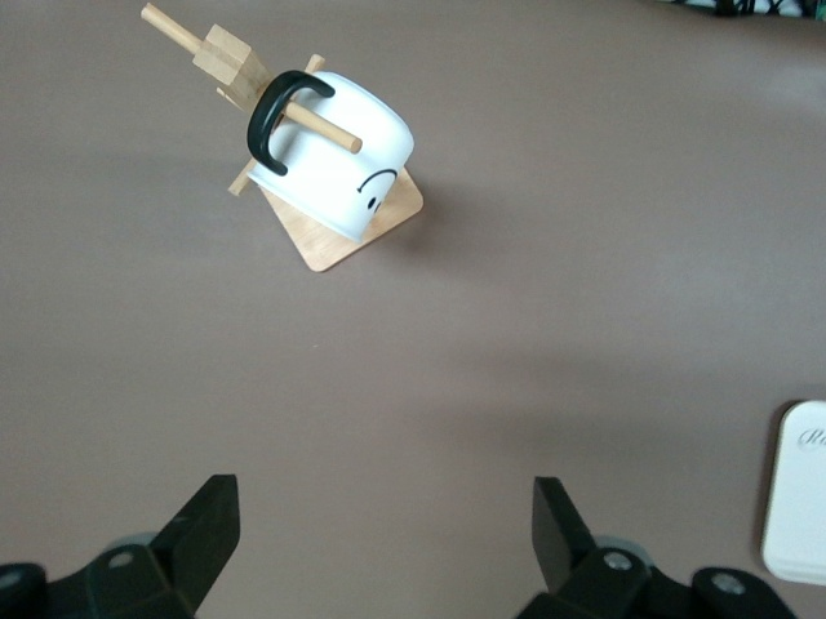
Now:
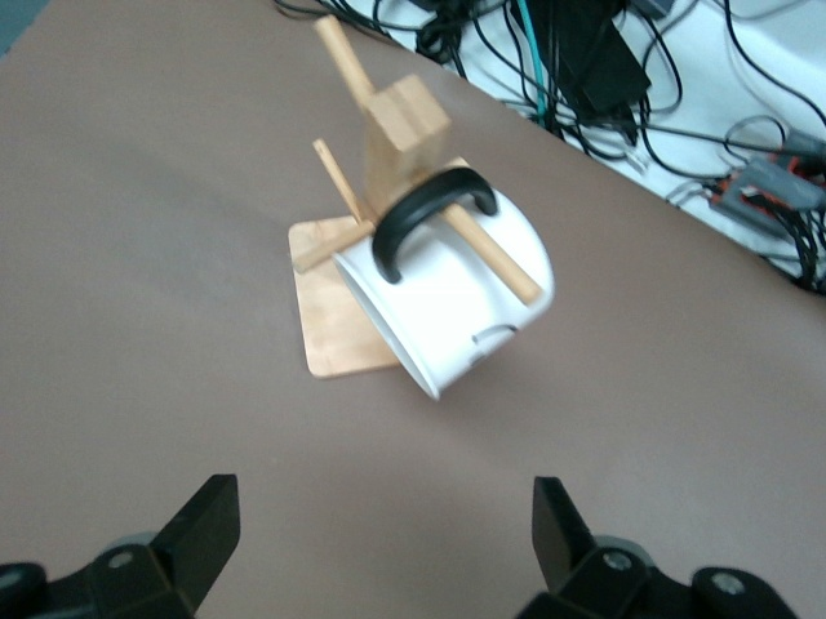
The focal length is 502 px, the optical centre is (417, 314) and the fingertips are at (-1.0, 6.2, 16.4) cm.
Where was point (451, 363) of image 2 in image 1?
[355, 216]
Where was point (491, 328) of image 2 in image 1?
[370, 178]
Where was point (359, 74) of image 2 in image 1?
[189, 37]
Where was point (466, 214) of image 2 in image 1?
[298, 106]
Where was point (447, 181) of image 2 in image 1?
[276, 88]
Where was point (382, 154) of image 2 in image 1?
[227, 90]
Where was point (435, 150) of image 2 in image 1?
[261, 69]
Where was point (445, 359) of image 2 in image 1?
[349, 215]
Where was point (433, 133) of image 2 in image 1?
[244, 62]
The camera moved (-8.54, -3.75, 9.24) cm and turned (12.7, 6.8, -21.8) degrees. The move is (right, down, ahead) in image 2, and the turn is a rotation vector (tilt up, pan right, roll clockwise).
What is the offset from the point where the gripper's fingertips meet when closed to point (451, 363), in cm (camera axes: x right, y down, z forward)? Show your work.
Match in image 1: (355, 216)
Lens distortion: small
Corrected for the turn = (355, 216) rotated by (-12.7, -6.8, 21.8) degrees = (317, 298)
Shift in x = 317 - 451 = -134 px
Pixels from centre = 317 - 417 = -100 px
Depth = (focal length * move right - pixels from centre * move ahead) / shift = (502 * (-8.54) - (-100) * 9.24) / (-134) = (-4287.08 - (-924)) / (-134) = -3363.08 / (-134) = 25.1 cm
Right of the camera = (x - centre x) * depth / focal length = (451 - 417) * 25.1 / 502 = 1.7 cm
Down from the camera = (y - centre y) * depth / focal length = (363 - 314) * 25.1 / 502 = 2.5 cm
Offset = (right, down, depth) - fingertips = (1.7, 2.5, 25.1) - (-1.0, 6.2, 16.4) = (2.7, -3.7, 8.7) cm
Between the fingers? no
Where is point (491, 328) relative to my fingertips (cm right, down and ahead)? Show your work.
Match in image 1: (370, 178)
Lens distortion: small
Corrected for the turn = (370, 178) rotated by (-12.7, -6.8, 21.8) degrees = (345, 271)
Shift in x = 345 - 491 = -146 px
Pixels from centre = 345 - 417 = -72 px
Depth = (focal length * move right - pixels from centre * move ahead) / shift = (502 * (-8.54) - (-72) * 9.24) / (-146) = (-4287.08 - (-665.28)) / (-146) = -3621.8 / (-146) = 24.8 cm
Right of the camera = (x - centre x) * depth / focal length = (491 - 417) * 24.8 / 502 = 3.7 cm
Down from the camera = (y - centre y) * depth / focal length = (328 - 314) * 24.8 / 502 = 0.7 cm
Offset = (right, down, depth) - fingertips = (3.7, 0.7, 24.8) - (-1.0, 6.2, 16.4) = (4.7, -5.5, 8.4) cm
Between the fingers? no
